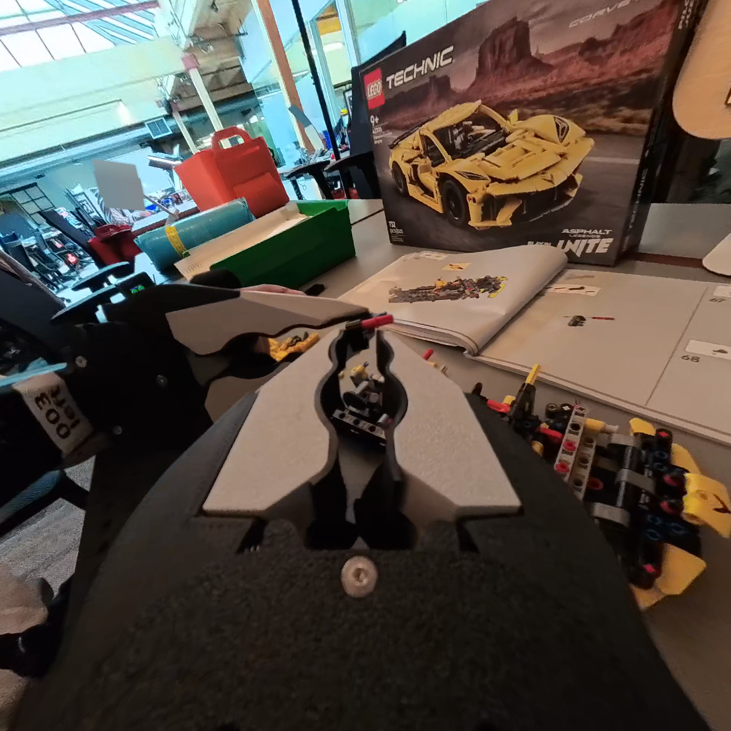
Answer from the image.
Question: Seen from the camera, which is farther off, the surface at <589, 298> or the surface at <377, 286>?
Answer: The surface at <377, 286>

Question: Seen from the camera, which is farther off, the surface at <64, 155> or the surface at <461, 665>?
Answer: The surface at <64, 155>

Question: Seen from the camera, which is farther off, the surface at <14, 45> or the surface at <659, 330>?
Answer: The surface at <14, 45>

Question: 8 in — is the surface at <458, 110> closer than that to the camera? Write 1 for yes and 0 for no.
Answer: 0

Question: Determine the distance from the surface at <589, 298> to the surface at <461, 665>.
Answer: 14.4 in

